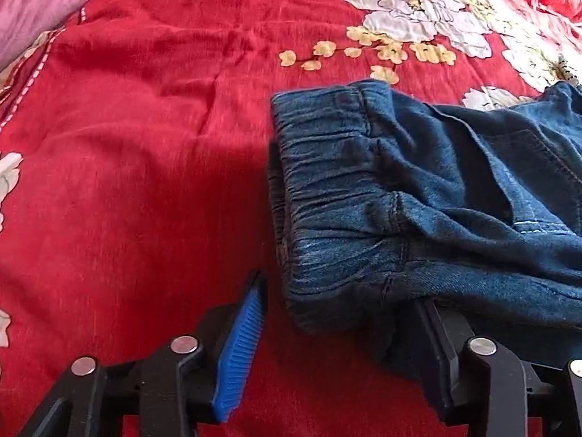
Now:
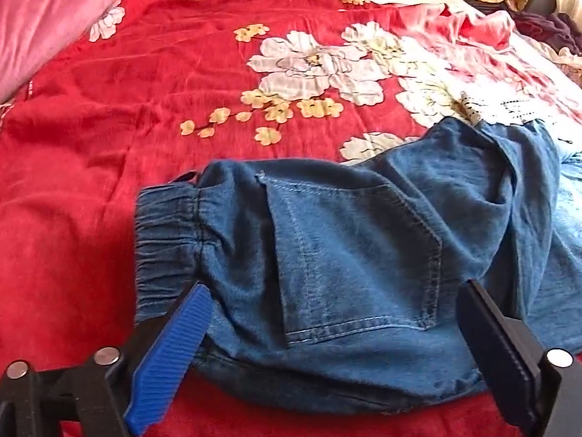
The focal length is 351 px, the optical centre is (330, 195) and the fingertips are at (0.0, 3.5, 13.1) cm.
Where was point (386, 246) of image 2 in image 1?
[529, 195]
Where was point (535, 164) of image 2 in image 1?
out of view
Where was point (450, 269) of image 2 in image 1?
out of view
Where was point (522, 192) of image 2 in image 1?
out of view
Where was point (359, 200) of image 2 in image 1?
[498, 147]
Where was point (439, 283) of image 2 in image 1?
out of view
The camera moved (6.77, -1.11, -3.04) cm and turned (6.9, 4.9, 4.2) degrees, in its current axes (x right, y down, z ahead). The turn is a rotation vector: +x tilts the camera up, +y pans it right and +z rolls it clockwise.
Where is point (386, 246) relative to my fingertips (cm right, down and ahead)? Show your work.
Same point in image 1: (529, 195)
Lens distortion: too large to triangulate
Depth by eye ≈ 22.7 cm
Right of the camera = (x − centre x) × depth / focal length = (386 − 330) × 22.7 / 351 = 3.6 cm
Down from the camera = (y − centre y) × depth / focal length = (246 − 195) × 22.7 / 351 = 3.3 cm
Offset = (right, down, depth) − fingertips = (3.6, 3.3, 22.7) − (0.0, 3.5, 13.1) = (3.6, -0.2, 9.6) cm
Is that point where the fingertips would close? no
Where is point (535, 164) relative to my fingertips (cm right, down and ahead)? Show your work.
Same point in image 1: out of view, so can't triangulate
Depth by eye ≈ 29.0 cm
Right of the camera ≈ 19.3 cm
Down from the camera ≈ -2.9 cm
Offset = (right, down, depth) − fingertips = (19.3, -2.9, 29.0) − (0.0, 3.5, 13.1) = (19.3, -6.4, 15.9) cm
Is that point where the fingertips would close? no
